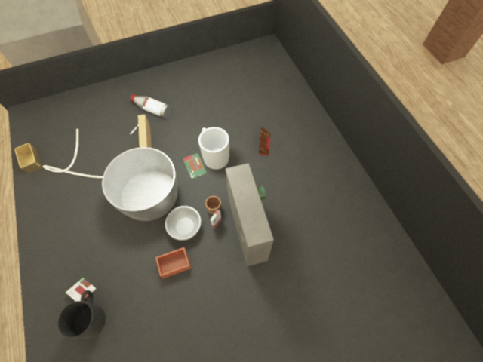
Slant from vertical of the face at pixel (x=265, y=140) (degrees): 42 degrees
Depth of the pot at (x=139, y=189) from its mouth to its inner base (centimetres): 12 centimetres
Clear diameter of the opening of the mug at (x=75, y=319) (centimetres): 8 centimetres
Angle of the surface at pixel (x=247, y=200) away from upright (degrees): 90 degrees
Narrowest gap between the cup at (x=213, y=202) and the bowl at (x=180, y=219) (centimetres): 3 centimetres
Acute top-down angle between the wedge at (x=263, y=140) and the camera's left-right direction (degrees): 84 degrees
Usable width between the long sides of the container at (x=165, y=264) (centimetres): 5 centimetres
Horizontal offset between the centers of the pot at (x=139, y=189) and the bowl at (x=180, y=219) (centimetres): 16 centimetres
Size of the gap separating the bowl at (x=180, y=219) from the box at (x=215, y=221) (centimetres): 3 centimetres
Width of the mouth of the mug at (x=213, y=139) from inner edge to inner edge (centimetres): 9 centimetres
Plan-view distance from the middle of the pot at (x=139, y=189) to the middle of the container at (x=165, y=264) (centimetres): 24 centimetres
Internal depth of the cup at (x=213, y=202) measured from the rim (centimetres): 4 centimetres
